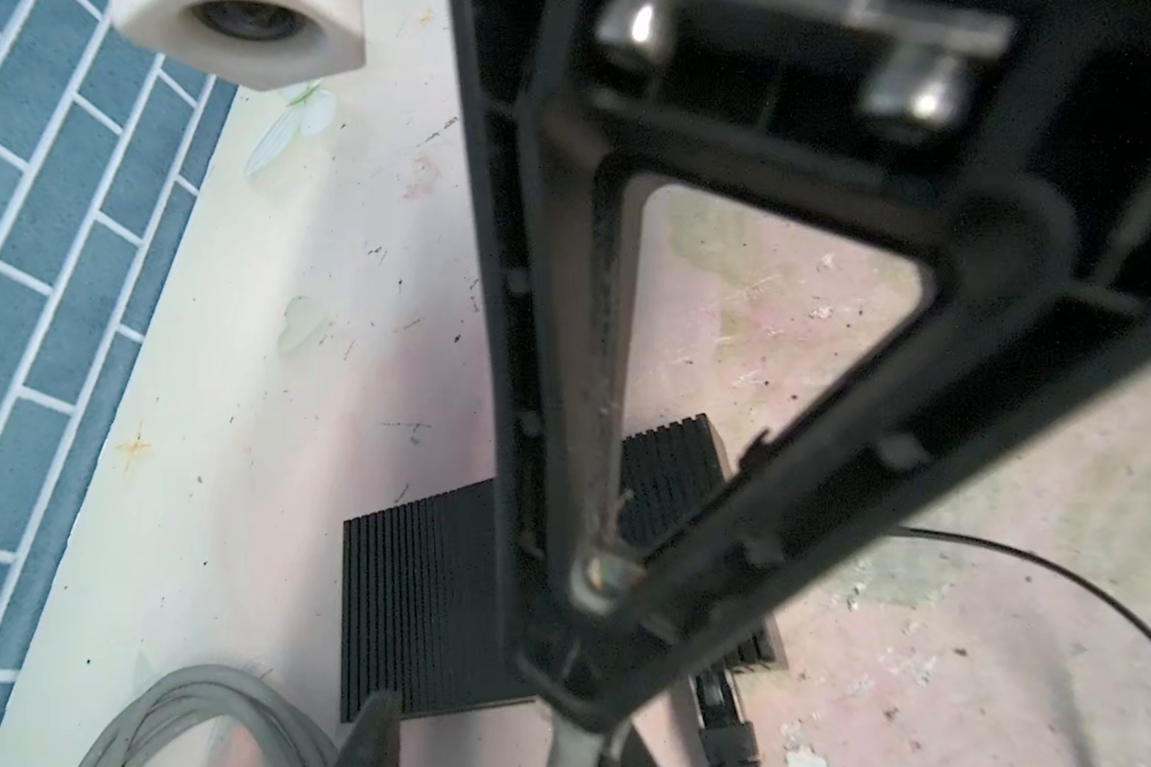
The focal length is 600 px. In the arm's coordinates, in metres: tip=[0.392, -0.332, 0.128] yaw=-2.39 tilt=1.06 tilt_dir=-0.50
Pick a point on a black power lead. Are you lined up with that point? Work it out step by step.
Black power lead: at (726, 735)
Where the gripper would land if lowered straight down: (670, 716)
Error right in the image ≈ 0.019 m
Error up in the image ≈ -0.004 m
Image right, in the arm's axes = (cos(yaw), sin(yaw)) = (cos(-2.39), sin(-2.39)) = (-0.731, -0.683)
Image up, in the arm's axes = (-sin(yaw), cos(yaw)) = (0.683, -0.731)
Move = error right × image right + error up × image up = 0.019 × (-0.731, -0.683) + (-0.004) × (0.683, -0.731) = (-0.017, -0.010) m
Target = tip + move = (0.392, -0.332) + (-0.017, -0.010) = (0.375, -0.342) m
Length of the move = √((-0.017)² + (-0.010)²) = 0.01972 m
Lined up (within 0.02 m)? 0.01972 < 0.02, so yes
